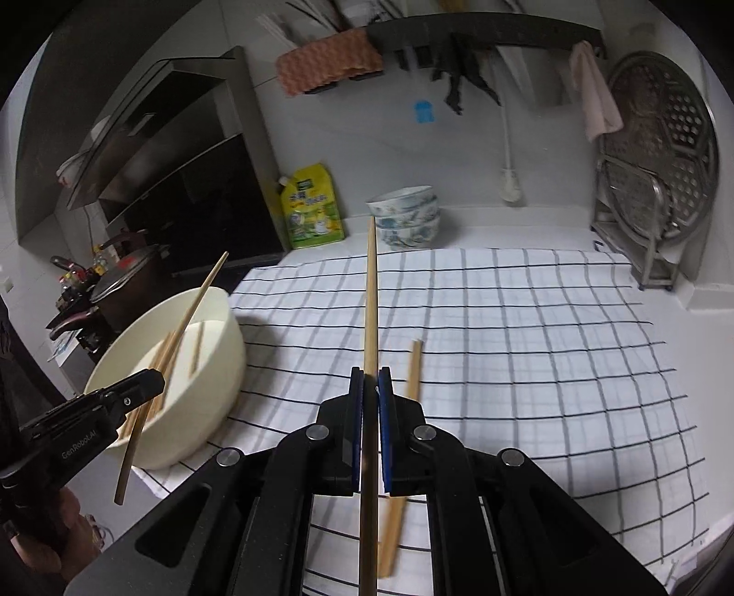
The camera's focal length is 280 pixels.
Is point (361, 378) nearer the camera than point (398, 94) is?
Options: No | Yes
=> Yes
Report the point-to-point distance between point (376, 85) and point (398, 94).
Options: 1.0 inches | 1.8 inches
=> 1.8 inches
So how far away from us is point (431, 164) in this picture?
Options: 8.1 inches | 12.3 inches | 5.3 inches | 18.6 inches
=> 18.6 inches
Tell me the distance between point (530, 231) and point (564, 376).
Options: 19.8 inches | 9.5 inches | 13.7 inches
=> 13.7 inches
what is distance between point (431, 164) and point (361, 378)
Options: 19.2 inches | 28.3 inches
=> 19.2 inches
